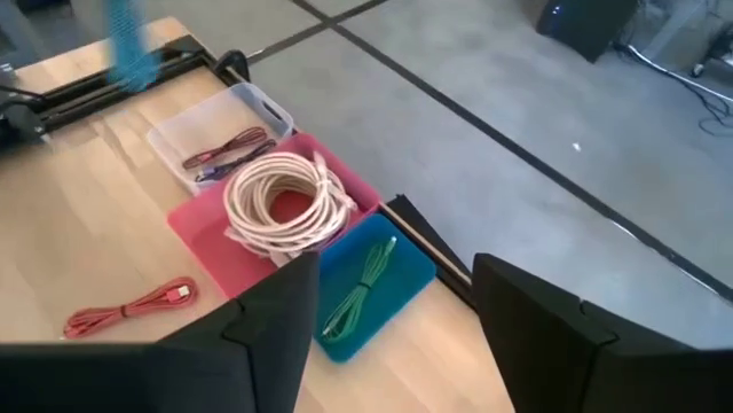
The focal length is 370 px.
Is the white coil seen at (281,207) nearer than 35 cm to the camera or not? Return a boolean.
False
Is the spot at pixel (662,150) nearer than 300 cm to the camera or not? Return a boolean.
True
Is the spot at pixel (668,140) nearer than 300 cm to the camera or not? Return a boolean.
True
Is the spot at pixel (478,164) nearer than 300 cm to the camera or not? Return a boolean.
True
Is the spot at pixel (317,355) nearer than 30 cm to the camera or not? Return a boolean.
False
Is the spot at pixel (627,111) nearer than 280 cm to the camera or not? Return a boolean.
True
